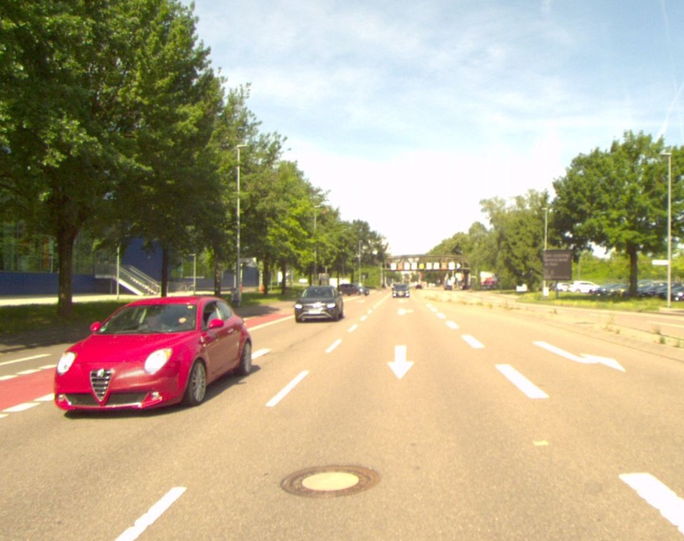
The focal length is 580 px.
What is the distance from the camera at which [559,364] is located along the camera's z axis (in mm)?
10621

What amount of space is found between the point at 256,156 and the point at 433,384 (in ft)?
124

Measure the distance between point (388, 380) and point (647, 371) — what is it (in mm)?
4396

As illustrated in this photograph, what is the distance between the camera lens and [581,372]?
9.72 m

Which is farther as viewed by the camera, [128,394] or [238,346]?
[238,346]

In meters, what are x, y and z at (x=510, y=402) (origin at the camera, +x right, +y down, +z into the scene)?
(2.32, 1.78, 7.58)

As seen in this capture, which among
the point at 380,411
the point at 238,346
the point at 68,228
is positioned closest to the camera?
the point at 380,411

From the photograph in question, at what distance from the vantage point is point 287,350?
15217mm

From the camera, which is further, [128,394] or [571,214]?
[571,214]

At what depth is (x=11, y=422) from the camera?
7988 mm

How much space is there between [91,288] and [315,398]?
50535mm

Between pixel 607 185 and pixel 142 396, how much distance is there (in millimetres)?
42252

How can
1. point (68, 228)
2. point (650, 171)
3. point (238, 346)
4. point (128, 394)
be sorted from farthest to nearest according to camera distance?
point (650, 171)
point (68, 228)
point (238, 346)
point (128, 394)

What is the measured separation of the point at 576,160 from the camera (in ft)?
160

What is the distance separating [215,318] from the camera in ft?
31.6

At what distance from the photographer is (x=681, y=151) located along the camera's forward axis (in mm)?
43966

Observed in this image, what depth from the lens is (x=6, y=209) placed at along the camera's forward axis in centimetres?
2883

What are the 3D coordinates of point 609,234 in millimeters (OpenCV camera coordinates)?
(19697, -2604, 40496)

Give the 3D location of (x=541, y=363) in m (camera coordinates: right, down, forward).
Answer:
(3.92, 1.80, 10.85)

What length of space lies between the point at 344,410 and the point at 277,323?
59.8 ft

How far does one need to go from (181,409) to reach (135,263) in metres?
58.8

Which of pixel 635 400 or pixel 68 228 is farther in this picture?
pixel 68 228

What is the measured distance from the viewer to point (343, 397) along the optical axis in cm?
863
